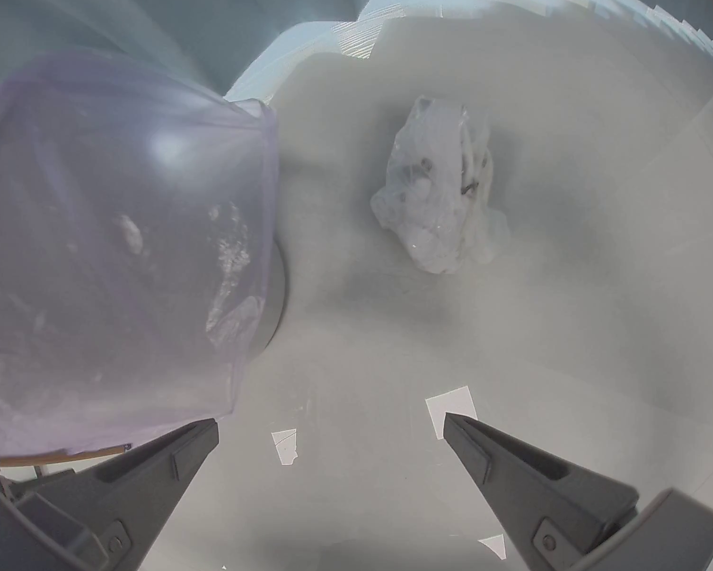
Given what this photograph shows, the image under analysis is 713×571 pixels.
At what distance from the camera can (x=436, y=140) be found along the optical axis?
134 mm

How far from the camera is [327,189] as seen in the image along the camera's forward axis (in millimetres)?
251

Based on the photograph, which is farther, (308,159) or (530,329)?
(308,159)

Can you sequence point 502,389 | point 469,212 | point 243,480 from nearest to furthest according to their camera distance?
1. point 469,212
2. point 502,389
3. point 243,480

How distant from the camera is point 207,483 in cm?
23.5

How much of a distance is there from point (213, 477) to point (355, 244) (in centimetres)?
35.1

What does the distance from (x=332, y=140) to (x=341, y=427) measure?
306 millimetres

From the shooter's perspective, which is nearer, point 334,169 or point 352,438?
point 352,438

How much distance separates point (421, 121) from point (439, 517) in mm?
320

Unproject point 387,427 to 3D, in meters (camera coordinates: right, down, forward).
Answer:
(0.030, 0.124, 0.194)

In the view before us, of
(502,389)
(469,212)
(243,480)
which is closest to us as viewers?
(469,212)

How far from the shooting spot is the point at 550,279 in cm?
17.7

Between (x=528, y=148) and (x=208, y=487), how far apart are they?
562mm

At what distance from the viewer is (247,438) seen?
230 mm

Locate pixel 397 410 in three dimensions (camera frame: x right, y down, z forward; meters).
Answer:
(0.037, 0.107, 0.195)

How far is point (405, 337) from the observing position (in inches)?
8.05

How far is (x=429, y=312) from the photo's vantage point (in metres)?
0.202

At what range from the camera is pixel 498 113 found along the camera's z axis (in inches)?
8.28

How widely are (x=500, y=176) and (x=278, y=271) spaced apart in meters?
0.235

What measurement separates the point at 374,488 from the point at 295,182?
33.2 cm

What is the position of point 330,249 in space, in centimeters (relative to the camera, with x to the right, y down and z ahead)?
(-2.5, -3.6, 23.8)

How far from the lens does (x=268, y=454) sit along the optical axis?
0.219 m

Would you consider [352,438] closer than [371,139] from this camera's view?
Yes
